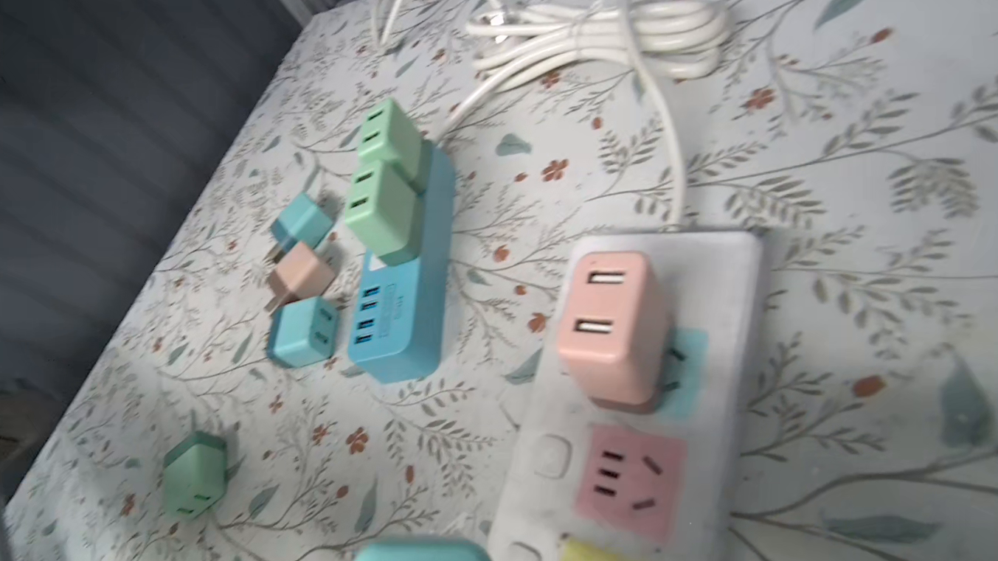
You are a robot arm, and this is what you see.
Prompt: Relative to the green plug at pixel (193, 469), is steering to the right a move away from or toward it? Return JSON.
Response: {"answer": "away from"}

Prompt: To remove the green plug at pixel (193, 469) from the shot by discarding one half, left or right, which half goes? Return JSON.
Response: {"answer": "left"}

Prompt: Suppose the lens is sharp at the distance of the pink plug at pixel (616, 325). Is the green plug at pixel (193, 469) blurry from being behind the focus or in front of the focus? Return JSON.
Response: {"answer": "behind the focus"}

